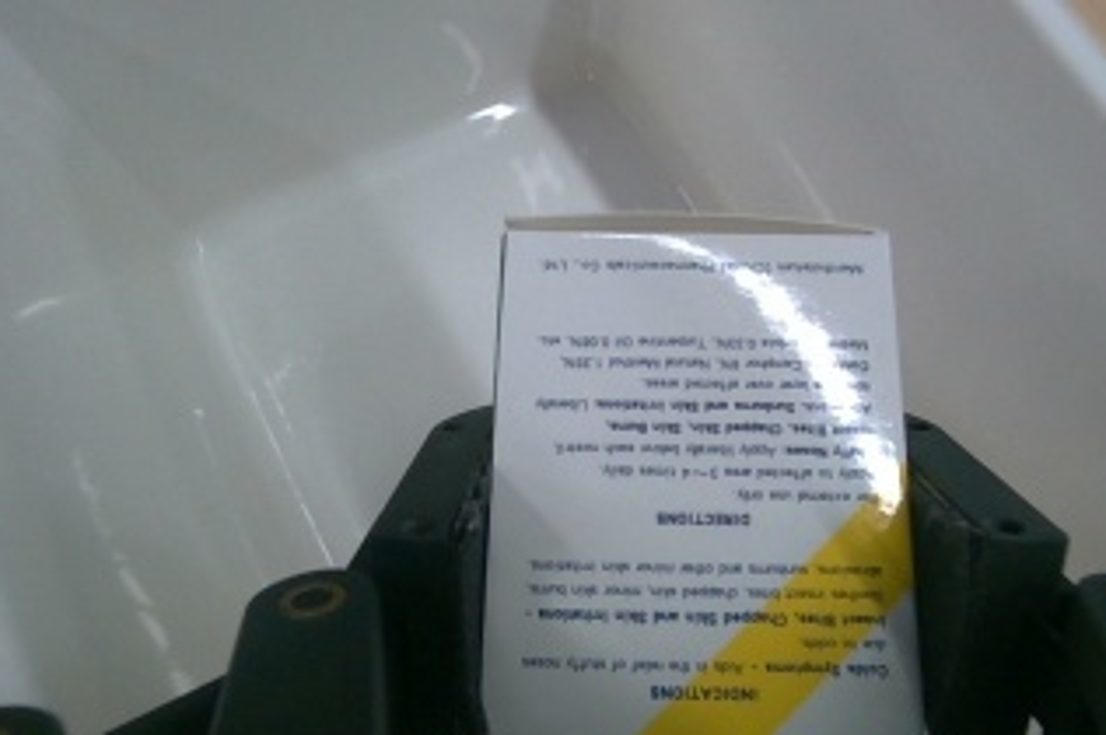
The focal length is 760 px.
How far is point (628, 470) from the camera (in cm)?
8.6
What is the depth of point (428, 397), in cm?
22.8
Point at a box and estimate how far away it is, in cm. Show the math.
Pixel: (701, 673)
Edge pixels: (495, 503), (904, 515)
Apparent size = √((904 - 495)² + (515 - 503)²) = 409 px
Actual size ≈ 4.5 cm
Distance from the camera = focal length × actual size / apparent size = 760 × 4.5 / 409 = 8.4 cm
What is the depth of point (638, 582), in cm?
8.3
